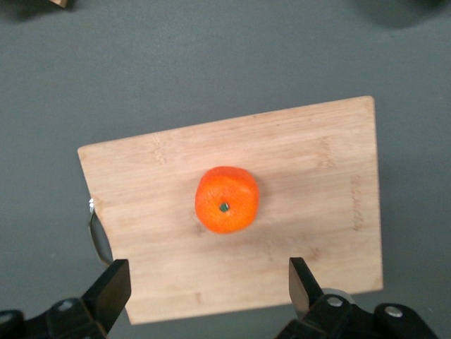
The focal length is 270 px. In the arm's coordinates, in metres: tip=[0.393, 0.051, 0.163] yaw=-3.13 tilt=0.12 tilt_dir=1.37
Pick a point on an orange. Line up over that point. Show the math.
Orange: pixel (227, 195)
Where the gripper would land: (219, 216)
Error right in the picture ≈ 0.008 m
Error up in the picture ≈ 0.020 m
Picture right, in the arm's axes = (cos(yaw), sin(yaw)) = (cos(-3.13), sin(-3.13)) = (-1.000, -0.012)
Picture up, in the arm's axes = (-sin(yaw), cos(yaw)) = (0.012, -1.000)
Move = error right × picture right + error up × picture up = 0.008 × (-1.000, -0.012) + 0.020 × (0.012, -1.000) = (-0.008, -0.020) m
New position = tip + move = (0.393, 0.051) + (-0.008, -0.020) = (0.385, 0.031) m
Length of the move = √((-0.008)² + (-0.020)²) = 0.022 m
Lined up already (within 0.02 m)? 0.022 ≥ 0.02, so no
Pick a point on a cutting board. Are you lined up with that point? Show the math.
Cutting board: pixel (311, 155)
Where the gripper would land: (219, 216)
Error right in the picture ≈ 0.101 m
Error up in the picture ≈ 0.050 m
Picture right, in the arm's axes = (cos(yaw), sin(yaw)) = (cos(-3.13), sin(-3.13)) = (-1.000, -0.012)
Picture up, in the arm's axes = (-sin(yaw), cos(yaw)) = (0.012, -1.000)
Move = error right × picture right + error up × picture up = 0.101 × (-1.000, -0.012) + 0.050 × (0.012, -1.000) = (-0.100, -0.051) m
New position = tip + move = (0.393, 0.051) + (-0.100, -0.051) = (0.293, 0.000) m
Length of the move = √((-0.100)² + (-0.051)²) = 0.112 m
Lined up (within 0.02 m)? 0.112 ≥ 0.02, so no
